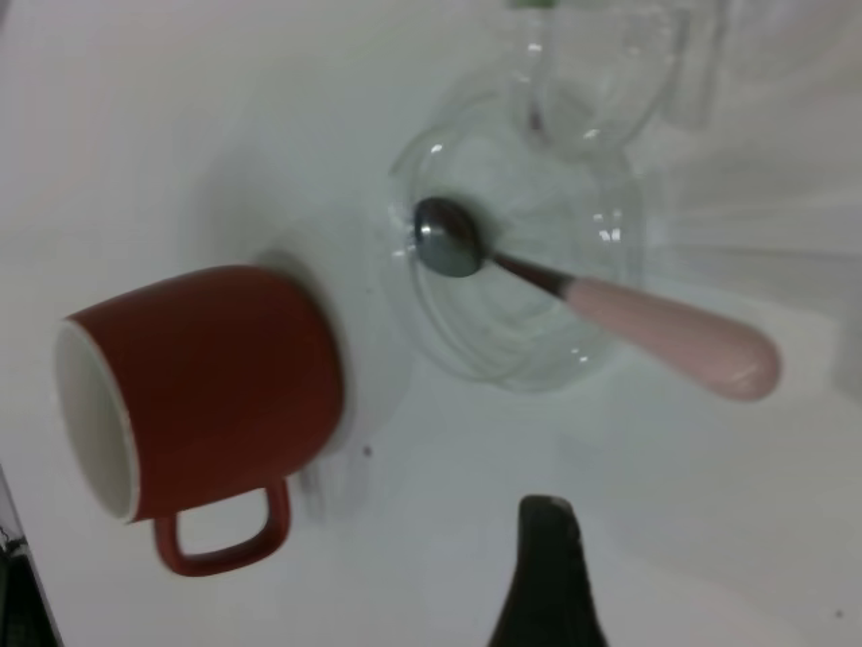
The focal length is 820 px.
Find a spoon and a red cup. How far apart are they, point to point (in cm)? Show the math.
Spoon: pixel (714, 349), depth ≈ 15.1 cm
Red cup: pixel (202, 384), depth ≈ 29.2 cm
Offset across the image ≈ 13.3 cm
Depth offset = 29.2 − 15.1 = 14.1 cm
Total distance = √(offset across the image² + depth offset²) = √(13.3² + 14.1²) = 19.4 cm
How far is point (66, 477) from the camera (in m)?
0.687
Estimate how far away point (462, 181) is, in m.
0.261
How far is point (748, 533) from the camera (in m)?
0.212
